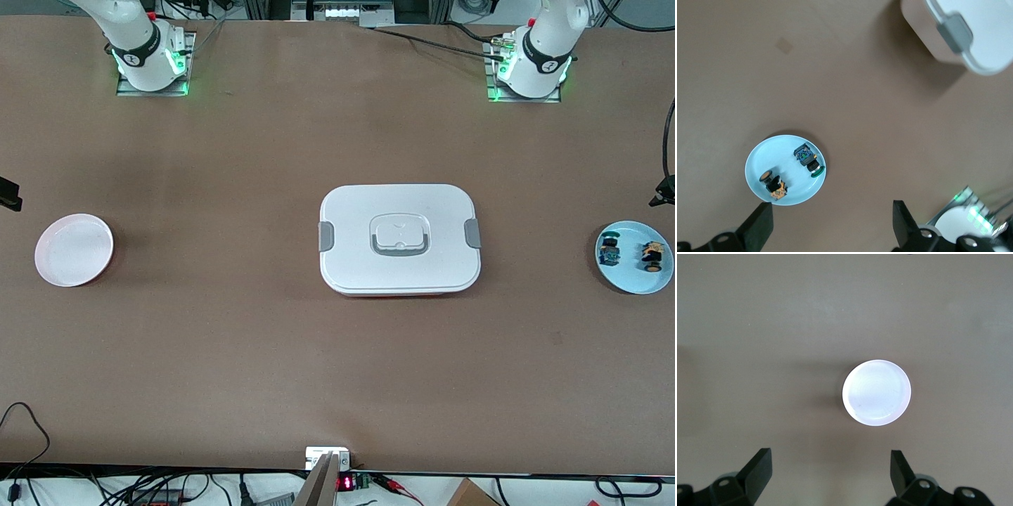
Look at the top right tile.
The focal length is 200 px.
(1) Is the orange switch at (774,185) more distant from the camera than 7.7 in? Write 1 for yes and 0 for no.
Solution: 1
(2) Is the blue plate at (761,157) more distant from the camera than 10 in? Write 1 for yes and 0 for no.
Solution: 1
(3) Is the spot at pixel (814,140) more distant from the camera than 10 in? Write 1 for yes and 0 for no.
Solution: 1
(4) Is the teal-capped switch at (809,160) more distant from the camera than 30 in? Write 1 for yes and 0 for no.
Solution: 0
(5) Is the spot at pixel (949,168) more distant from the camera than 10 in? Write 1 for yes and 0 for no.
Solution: 1
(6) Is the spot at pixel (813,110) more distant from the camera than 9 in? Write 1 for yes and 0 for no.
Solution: 1
